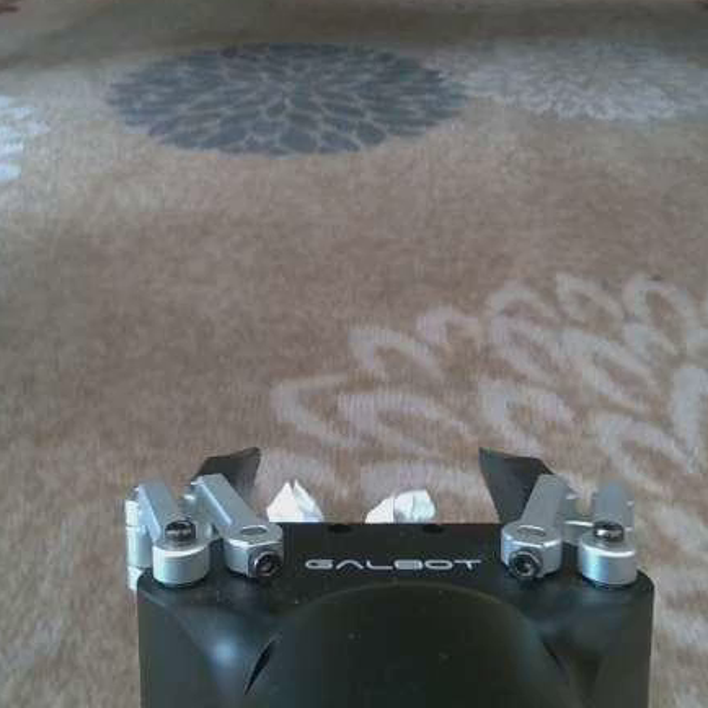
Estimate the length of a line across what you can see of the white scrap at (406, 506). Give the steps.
True span ≈ 2.2 cm
Edges: (376, 506), (434, 506)
Span in pixels = 434 - 376 = 58 px
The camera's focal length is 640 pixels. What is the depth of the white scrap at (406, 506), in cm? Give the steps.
Depth = focal length × true span / span in pixels = 640 × 2.2 / 58 = 24.3 cm
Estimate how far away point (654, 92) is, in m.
0.691
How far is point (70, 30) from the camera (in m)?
0.892
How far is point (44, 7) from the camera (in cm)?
100.6
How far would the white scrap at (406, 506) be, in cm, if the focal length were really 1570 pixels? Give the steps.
Depth = focal length × true span / span in pixels = 1570 × 2.2 / 58 = 59.6 cm
